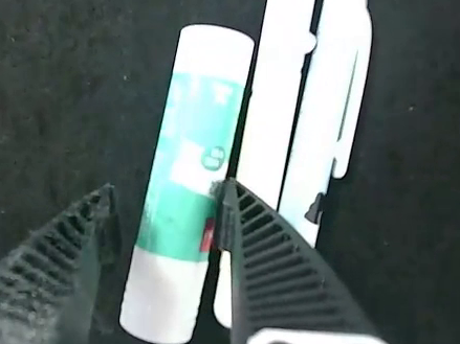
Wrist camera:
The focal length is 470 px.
How far should the jaws open to grab the white cap at (163, 287)? Use cm. I'd estimate 2 centimeters.
